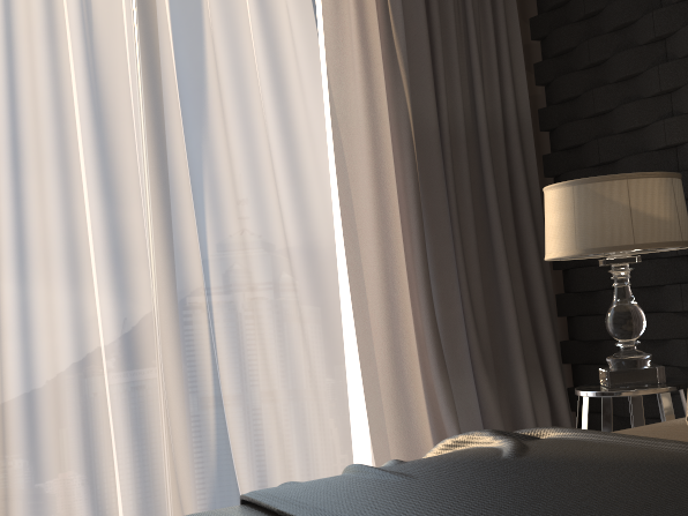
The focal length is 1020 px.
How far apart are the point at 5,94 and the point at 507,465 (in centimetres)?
228

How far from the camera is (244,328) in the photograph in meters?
3.64

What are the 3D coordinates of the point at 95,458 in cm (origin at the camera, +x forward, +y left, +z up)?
(332, 76, -62)

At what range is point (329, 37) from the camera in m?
3.92

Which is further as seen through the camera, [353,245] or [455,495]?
[353,245]

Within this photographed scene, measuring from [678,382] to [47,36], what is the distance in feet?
7.40

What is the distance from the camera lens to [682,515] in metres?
1.20

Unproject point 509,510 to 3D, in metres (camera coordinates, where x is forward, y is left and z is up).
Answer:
(1.36, -0.22, -0.34)

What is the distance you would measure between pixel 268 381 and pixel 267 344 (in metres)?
0.13

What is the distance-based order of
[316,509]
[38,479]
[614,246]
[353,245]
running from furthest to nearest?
[353,245] > [38,479] > [614,246] > [316,509]

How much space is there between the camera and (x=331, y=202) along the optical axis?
3.90 m

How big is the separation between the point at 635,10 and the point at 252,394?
1979 millimetres

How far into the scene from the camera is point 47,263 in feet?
10.9

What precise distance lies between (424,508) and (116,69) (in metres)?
2.36

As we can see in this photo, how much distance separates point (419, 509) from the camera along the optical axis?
4.79 ft

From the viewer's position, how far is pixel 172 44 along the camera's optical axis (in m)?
3.58

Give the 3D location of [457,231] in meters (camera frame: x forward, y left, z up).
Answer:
(4.07, -0.46, 0.11)

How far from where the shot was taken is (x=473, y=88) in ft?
13.9

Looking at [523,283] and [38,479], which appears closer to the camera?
[38,479]

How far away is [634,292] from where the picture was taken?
378cm

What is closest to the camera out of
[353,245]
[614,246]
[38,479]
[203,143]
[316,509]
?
[316,509]

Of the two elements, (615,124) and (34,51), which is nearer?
(34,51)

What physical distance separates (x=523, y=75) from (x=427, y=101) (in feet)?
1.84
